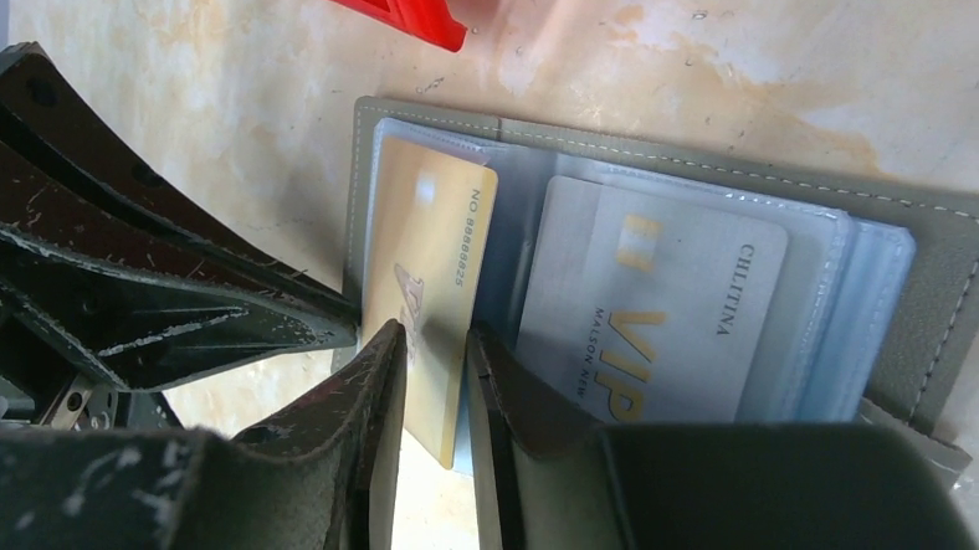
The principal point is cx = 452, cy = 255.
xyz of the silver VIP card relative to the camera, in cm, axes x right, y down, z forward.
Answer: (4.4, 0.3, 11.5)
